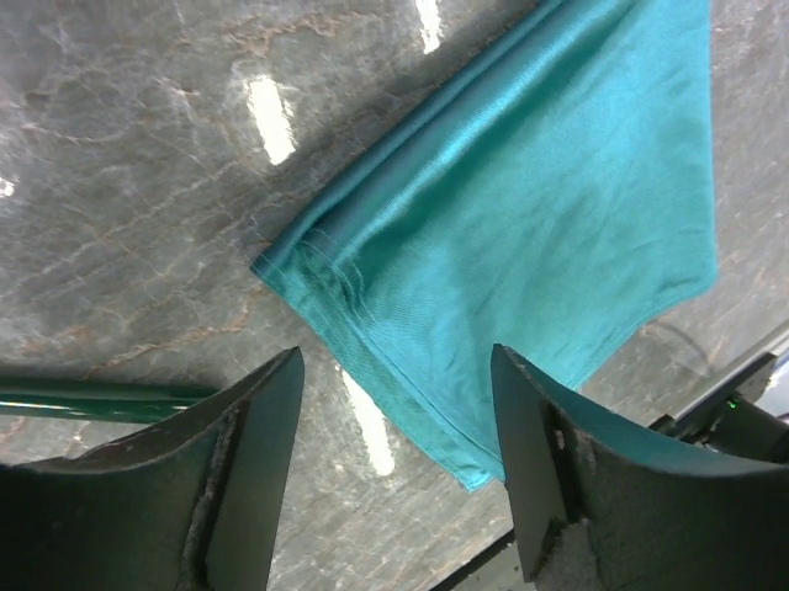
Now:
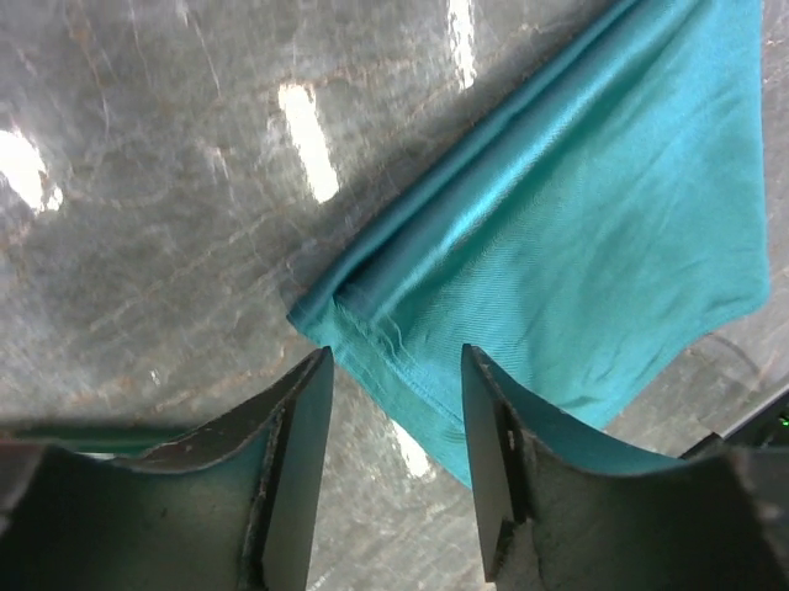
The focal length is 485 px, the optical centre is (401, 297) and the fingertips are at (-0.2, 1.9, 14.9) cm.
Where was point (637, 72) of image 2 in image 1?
[596, 41]
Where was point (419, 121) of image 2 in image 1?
[386, 78]
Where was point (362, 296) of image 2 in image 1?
[326, 237]
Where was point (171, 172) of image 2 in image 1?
[133, 109]
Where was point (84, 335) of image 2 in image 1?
[36, 277]
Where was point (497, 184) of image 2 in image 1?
[461, 135]
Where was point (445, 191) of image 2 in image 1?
[411, 142]
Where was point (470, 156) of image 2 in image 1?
[435, 111]
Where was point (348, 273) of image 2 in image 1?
[313, 222]
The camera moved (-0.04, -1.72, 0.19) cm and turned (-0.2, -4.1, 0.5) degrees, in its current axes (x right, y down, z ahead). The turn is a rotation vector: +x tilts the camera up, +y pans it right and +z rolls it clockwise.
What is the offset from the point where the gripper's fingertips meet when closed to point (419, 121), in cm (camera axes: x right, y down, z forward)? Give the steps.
In image 1: (386, 78)
Lens distortion: small
Corrected for the turn = (386, 78) rotated by (0.2, 4.1, -0.5) degrees = (419, 76)
Disparity in y = 76 - 121 = -45 px
Pixels from centre = 76 - 297 = -221 px
Depth = (focal length * move down - pixels from centre * move ahead) / disparity = (485 * (-1.72) - (-221) * 0.19) / (-45) = (-834.2 - (-41.99)) / (-45) = -792.21 / (-45) = 17.6 cm
Right of the camera = (x - centre x) * depth / focal length = (419 - 401) * 17.6 / 485 = 0.7 cm
Down from the camera = (y - centre y) * depth / focal length = (121 - 297) * 17.6 / 485 = -6.4 cm
Offset = (right, down, depth) - fingertips = (0.7, -6.4, 17.6) - (-0.2, 1.9, 14.9) = (0.9, -8.3, 2.7) cm
Between the fingers? no
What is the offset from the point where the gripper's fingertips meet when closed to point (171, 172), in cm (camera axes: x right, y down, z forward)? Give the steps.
In image 1: (133, 109)
Lens distortion: small
Corrected for the turn = (133, 109) rotated by (0.2, 4.1, -0.5) degrees = (175, 116)
Disparity in y = 116 - 172 = -56 px
Pixels from centre = 116 - 297 = -181 px
Depth = (focal length * move down - pixels from centre * move ahead) / disparity = (485 * (-1.72) - (-181) * 0.19) / (-56) = (-834.2 - (-34.39)) / (-56) = -799.81 / (-56) = 14.3 cm
Right of the camera = (x - centre x) * depth / focal length = (171 - 401) * 14.3 / 485 = -6.8 cm
Down from the camera = (y - centre y) * depth / focal length = (172 - 297) * 14.3 / 485 = -3.7 cm
Offset = (right, down, depth) - fingertips = (-6.8, -3.7, 14.3) - (-0.2, 1.9, 14.9) = (-6.6, -5.6, -0.6) cm
Between the fingers? no
